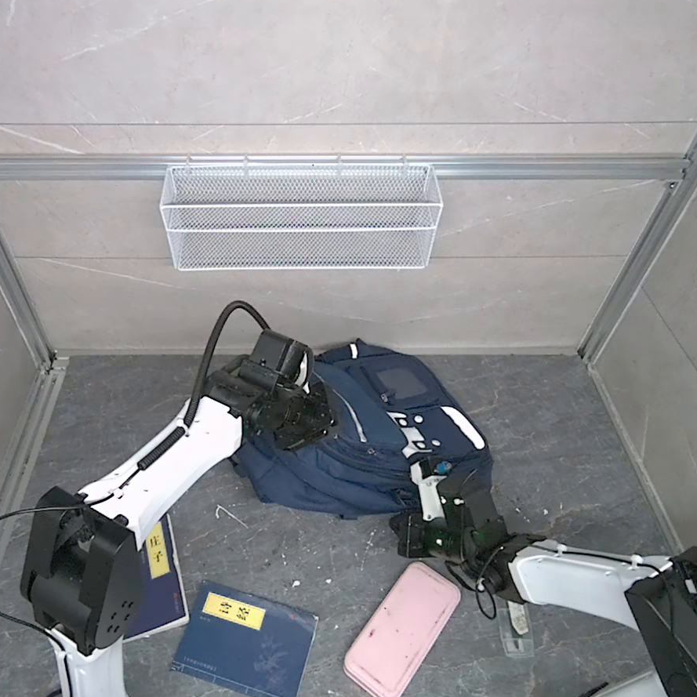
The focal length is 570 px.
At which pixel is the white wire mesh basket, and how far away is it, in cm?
(246, 205), 93.8 cm
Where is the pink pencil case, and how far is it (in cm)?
(392, 646), 82.6 cm
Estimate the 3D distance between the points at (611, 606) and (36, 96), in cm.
100.4
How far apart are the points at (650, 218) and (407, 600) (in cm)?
79.9
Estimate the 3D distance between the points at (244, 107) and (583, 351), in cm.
87.8
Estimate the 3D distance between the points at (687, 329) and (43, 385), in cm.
124.5
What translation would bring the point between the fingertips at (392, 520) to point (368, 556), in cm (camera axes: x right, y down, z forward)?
-3.9, 5.9, 0.4
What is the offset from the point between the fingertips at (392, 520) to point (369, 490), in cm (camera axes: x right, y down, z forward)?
-4.4, -5.7, -4.7
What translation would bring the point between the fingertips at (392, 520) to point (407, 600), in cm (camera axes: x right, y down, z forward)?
1.0, 10.5, -6.9
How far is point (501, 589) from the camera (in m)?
0.683
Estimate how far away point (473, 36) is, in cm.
80.3
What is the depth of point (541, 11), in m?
0.783
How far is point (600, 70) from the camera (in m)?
0.844
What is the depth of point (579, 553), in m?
0.594
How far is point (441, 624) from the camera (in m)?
0.847
